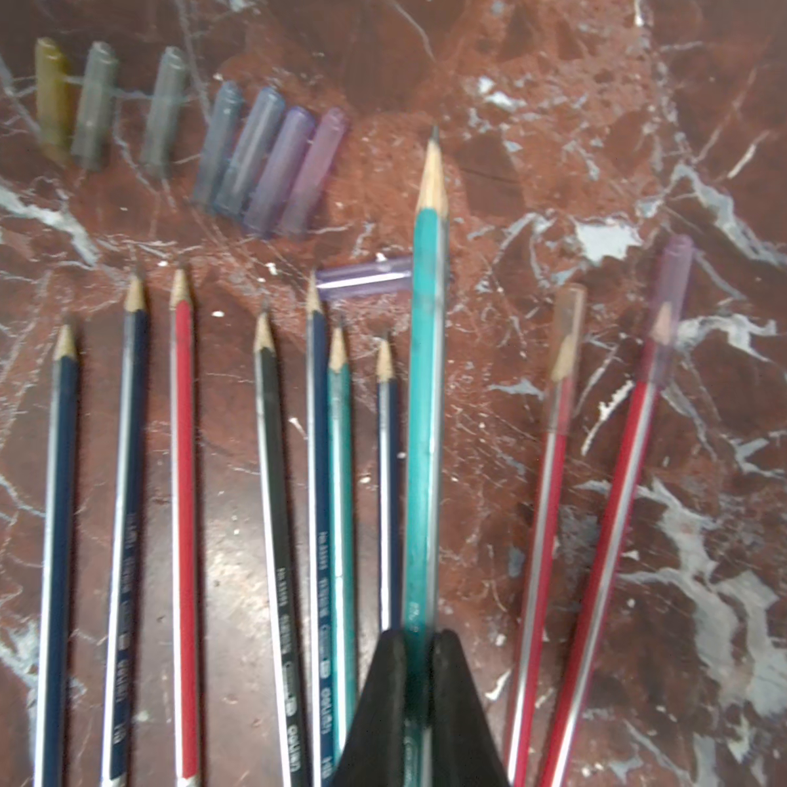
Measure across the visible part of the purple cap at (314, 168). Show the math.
True span ≈ 4.8 cm
Opposite edges: (288, 236), (338, 109)
Span in the image = √((338 − 288)² + (236 − 109)²) = 136 px
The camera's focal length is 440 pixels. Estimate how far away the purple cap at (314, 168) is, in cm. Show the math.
Distance = focal length × true span ÷ span in the image = 440 × 4.8 ÷ 136 = 15.5 cm
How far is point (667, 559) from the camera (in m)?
0.141
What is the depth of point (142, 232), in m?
0.174
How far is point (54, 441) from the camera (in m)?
0.161
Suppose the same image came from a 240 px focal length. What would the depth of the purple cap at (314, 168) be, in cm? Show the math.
Distance = focal length × true span ÷ span in the image = 240 × 4.8 ÷ 136 = 8.5 cm
